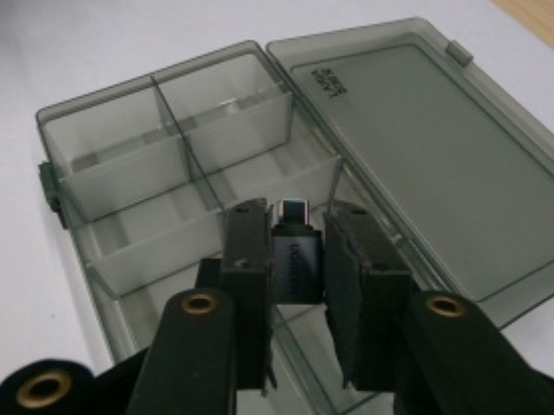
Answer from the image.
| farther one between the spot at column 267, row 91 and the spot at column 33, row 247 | The spot at column 267, row 91. |
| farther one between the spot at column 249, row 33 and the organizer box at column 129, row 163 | The spot at column 249, row 33. |
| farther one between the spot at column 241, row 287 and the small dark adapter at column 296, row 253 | The small dark adapter at column 296, row 253. |
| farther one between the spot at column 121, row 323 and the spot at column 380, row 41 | The spot at column 380, row 41. |
